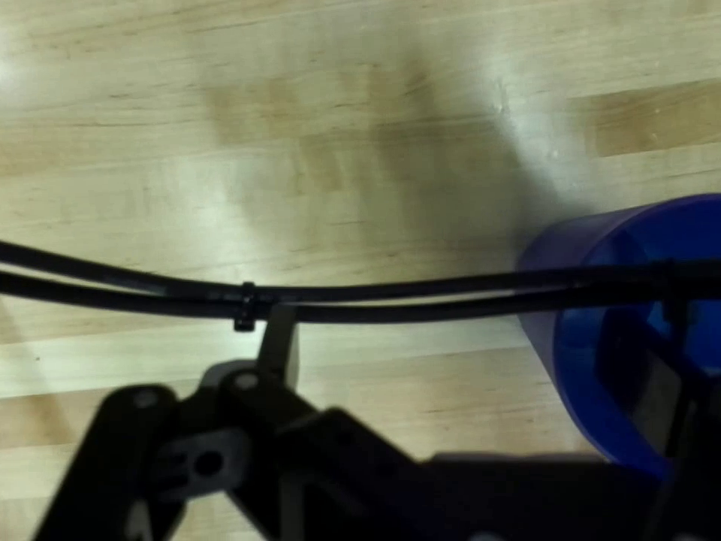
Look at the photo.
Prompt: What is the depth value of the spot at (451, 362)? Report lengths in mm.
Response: 255 millimetres

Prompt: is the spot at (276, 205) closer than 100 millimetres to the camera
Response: no

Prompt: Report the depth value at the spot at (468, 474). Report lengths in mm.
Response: 88 millimetres

